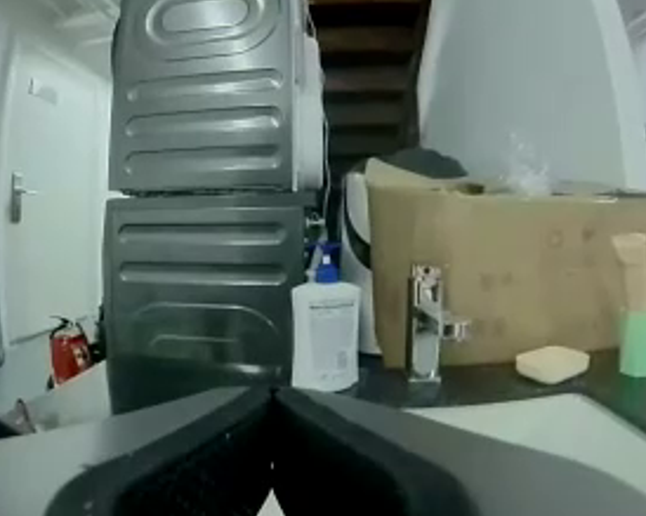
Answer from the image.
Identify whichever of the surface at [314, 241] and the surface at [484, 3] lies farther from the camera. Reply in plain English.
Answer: The surface at [484, 3], I'd say.
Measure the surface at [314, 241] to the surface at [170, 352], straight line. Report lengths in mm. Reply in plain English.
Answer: I'd say 441 mm.
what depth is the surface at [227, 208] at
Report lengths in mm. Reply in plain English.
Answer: I'd say 778 mm.
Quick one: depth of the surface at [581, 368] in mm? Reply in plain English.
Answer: 472 mm.
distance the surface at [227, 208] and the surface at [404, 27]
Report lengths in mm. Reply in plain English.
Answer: Close to 1806 mm.
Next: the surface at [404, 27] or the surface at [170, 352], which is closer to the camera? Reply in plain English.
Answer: The surface at [170, 352] is nearer.
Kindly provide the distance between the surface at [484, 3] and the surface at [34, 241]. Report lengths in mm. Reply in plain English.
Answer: My estimate is 2947 mm.
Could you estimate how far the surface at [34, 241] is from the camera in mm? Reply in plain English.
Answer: Somewhere near 1946 mm.
